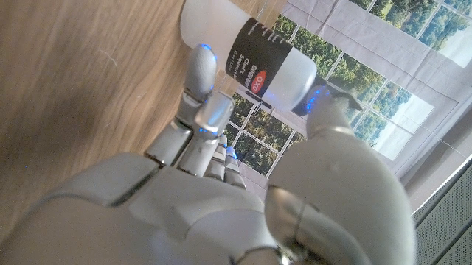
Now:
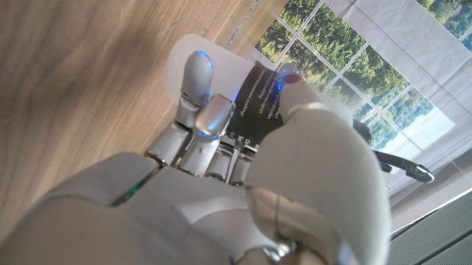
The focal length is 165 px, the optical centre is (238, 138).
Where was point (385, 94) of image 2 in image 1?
[367, 90]
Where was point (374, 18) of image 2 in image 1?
[344, 32]
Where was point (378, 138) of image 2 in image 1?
[371, 129]
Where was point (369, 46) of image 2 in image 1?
[345, 54]
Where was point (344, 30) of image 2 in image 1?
[321, 44]
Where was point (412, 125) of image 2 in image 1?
[398, 113]
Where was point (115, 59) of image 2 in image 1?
[167, 77]
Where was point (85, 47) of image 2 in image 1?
[155, 68]
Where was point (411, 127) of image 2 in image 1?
[397, 115]
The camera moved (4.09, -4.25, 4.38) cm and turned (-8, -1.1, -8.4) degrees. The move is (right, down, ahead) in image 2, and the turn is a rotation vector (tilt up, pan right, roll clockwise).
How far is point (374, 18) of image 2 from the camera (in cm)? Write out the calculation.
Same point in image 1: (344, 32)
Lens distortion: small, but non-square pixels can throw off triangulation
Depth by eye ≈ 52.1 cm
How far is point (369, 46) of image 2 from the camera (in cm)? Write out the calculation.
Same point in image 1: (345, 54)
Lens distortion: small, but non-square pixels can throw off triangulation
Depth by eye ≈ 54.1 cm
